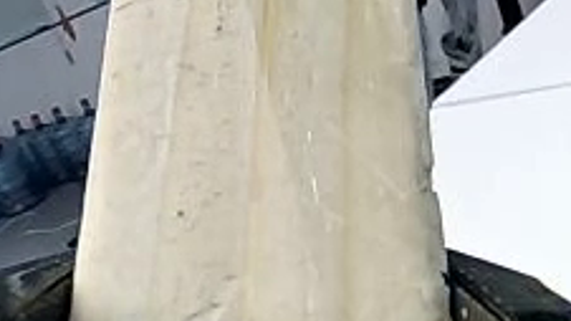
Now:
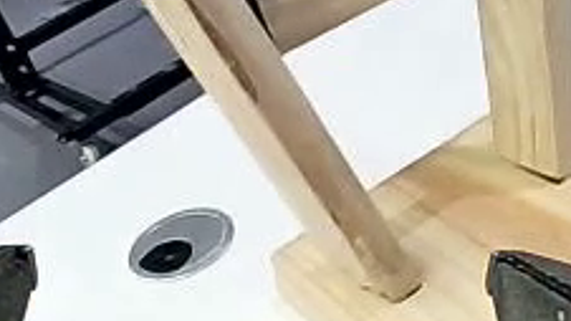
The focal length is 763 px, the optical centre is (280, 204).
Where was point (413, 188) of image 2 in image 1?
out of view
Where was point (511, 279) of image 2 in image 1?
on the gripper
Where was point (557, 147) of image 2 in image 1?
out of view
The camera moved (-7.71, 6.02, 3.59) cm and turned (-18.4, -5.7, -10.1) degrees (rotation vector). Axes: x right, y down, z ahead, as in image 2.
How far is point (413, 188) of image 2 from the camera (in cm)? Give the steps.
Match in image 1: out of view, so can't triangulate
Estimated depth: about 35.7 cm
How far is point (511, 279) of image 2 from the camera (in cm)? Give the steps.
Match in image 1: it moves with the camera, so can't triangulate
Estimated depth: about 9.4 cm
